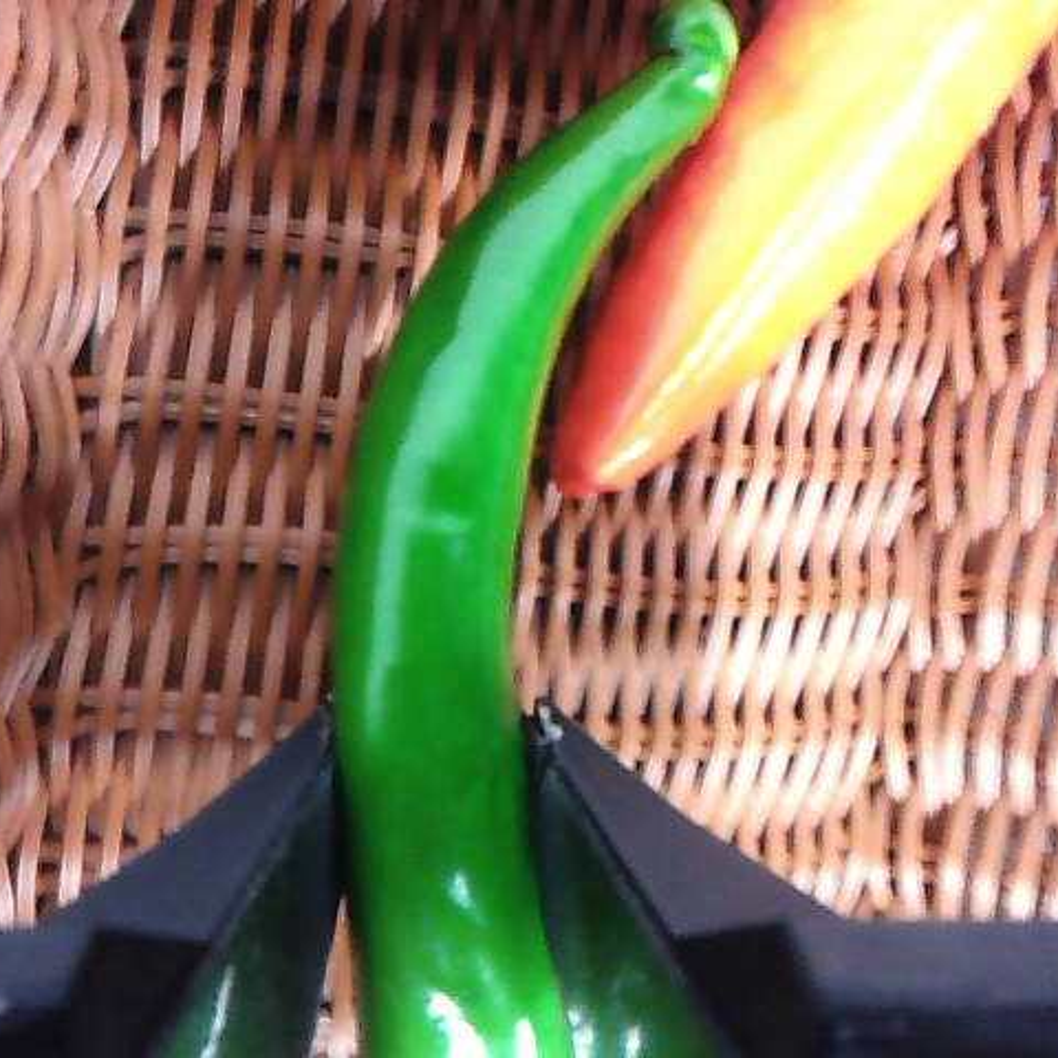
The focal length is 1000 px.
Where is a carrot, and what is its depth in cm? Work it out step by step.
Location: (796, 199)
Edges: (689, 151), (861, 274)
Span in the image = √((861 − 689)² + (274 − 151)²) = 211 px
Physical span ≈ 2.8 cm
Distance = focal length × physical span / span in the image = 1000 × 2.8 / 211 = 13.3 cm
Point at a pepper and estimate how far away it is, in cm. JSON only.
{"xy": [437, 664], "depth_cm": 10.2}
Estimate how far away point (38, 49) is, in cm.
12.4
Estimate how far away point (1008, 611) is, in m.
0.157
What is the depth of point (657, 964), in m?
0.074
